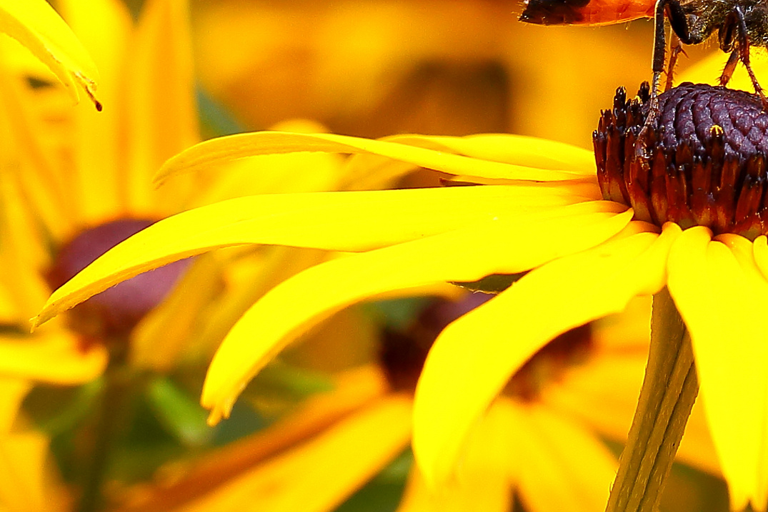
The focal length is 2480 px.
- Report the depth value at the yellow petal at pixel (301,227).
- From where the picture was taken, the yellow petal at pixel (301,227) is about 12.8 centimeters away.
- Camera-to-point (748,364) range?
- The depth of point (748,364) is 11.7 centimeters.
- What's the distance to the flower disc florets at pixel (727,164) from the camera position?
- The flower disc florets at pixel (727,164) appears at a camera distance of 13.7 centimeters.
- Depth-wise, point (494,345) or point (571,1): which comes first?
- Comparing point (494,345) with point (571,1), the nearer to the camera is point (494,345).
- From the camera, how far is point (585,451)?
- In this image, the depth of point (585,451) is roughly 16.0 centimeters.
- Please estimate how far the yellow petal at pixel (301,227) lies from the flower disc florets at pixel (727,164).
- Measured point to point, the yellow petal at pixel (301,227) and the flower disc florets at pixel (727,164) are 2.4 centimeters apart.
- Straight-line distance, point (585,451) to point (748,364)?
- In the real scene, point (585,451) and point (748,364) are separated by 4.5 centimeters, point to point.
